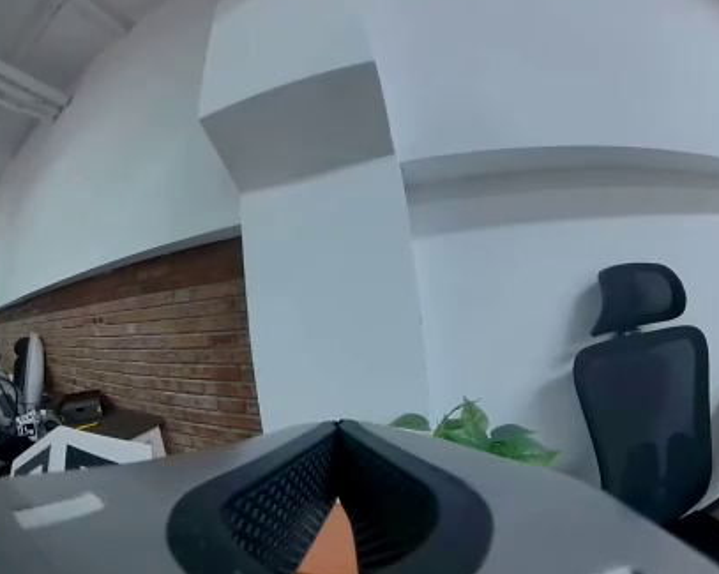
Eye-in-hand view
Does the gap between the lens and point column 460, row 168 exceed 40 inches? no
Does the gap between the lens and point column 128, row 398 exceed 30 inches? yes
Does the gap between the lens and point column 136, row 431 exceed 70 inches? no
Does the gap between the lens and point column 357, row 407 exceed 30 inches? no
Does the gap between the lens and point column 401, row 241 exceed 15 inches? yes
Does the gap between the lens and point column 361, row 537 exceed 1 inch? yes
